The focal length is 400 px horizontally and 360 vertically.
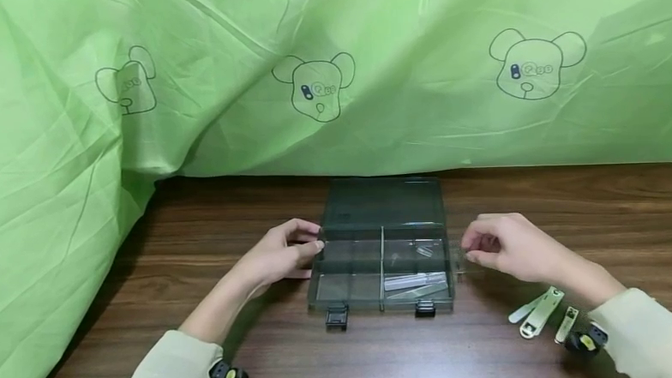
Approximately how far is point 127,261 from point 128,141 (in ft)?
0.68

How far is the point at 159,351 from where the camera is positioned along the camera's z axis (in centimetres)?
45.3

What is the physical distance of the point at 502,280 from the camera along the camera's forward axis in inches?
22.06

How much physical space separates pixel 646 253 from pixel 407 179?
39.7cm

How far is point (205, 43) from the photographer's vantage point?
19.59 inches

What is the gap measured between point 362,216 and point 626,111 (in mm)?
453

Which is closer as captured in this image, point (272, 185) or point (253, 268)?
point (253, 268)

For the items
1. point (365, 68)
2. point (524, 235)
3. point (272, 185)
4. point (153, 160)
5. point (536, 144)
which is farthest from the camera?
point (272, 185)

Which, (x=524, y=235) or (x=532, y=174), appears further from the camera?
(x=532, y=174)

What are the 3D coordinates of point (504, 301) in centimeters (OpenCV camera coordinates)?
(23.2, 17.3, 54.2)

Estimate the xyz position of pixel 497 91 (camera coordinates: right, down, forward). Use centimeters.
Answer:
(23.2, -15.6, 53.8)

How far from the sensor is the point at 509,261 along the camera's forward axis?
460mm

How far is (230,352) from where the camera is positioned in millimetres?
568

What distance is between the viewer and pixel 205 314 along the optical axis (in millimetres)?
481

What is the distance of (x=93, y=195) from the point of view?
1.781 ft

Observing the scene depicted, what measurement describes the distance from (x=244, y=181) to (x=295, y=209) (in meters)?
0.13

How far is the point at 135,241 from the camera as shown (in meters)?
0.71

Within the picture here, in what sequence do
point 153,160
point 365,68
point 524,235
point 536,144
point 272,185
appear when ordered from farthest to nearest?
point 272,185 > point 153,160 > point 536,144 > point 365,68 > point 524,235

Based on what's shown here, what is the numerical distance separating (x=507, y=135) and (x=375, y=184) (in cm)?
25.0

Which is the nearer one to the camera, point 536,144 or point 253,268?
point 253,268

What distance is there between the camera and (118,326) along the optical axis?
61.8 cm

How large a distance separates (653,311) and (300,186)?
575mm

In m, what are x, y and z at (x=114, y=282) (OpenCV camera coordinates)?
(-0.325, 0.150, 0.667)
